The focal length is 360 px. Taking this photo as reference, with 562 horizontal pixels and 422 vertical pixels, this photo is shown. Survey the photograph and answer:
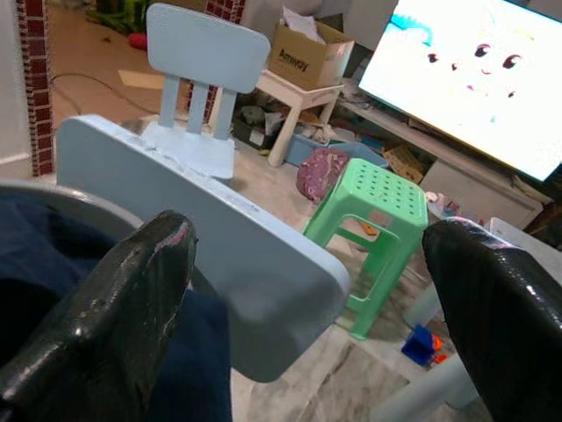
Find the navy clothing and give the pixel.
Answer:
(53, 272)

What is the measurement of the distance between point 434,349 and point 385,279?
30.0 cm

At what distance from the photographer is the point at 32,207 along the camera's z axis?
29.9cm

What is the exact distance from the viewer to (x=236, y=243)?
34.2cm

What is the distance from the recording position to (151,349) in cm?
7.5

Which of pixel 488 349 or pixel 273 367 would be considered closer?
pixel 488 349

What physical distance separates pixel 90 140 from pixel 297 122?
1.274 m

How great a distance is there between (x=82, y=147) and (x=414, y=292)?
1168mm

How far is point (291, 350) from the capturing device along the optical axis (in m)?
0.352

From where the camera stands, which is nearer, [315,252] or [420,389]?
[315,252]

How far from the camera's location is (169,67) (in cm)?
97.8

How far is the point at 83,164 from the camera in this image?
382 millimetres

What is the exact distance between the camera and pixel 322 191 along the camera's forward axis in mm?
1405

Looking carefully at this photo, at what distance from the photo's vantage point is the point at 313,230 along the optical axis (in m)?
0.941

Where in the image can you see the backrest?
(203, 237)

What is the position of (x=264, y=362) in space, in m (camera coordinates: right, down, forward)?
(-0.017, 0.167, 0.371)

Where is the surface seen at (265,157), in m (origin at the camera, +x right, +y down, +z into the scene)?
(-0.068, -0.210, 1.547)

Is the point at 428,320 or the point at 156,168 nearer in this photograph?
the point at 156,168

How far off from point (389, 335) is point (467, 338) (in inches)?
42.55
